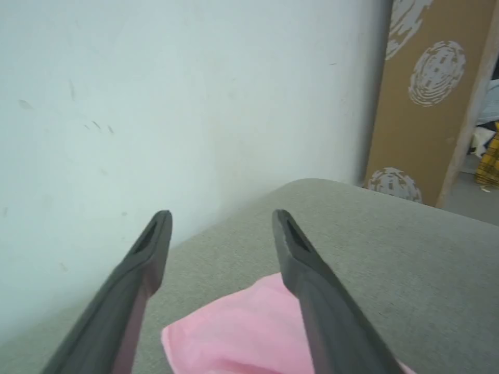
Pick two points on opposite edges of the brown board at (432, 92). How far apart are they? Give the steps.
True size ≈ 28.5 cm
Edges: (382, 79), (479, 105)
Size in the image = √((479 - 382)² + (105 - 79)²) = 100 px
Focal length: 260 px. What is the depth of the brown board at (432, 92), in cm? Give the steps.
Depth = focal length · true size / size in the image = 260 · 28.5 / 100 = 74.1 cm
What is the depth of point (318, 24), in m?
0.64
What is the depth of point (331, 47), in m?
0.70
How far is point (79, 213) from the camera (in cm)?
43.3
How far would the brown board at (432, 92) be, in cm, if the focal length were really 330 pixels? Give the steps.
Depth = focal length · true size / size in the image = 330 · 28.5 / 100 = 94.0 cm
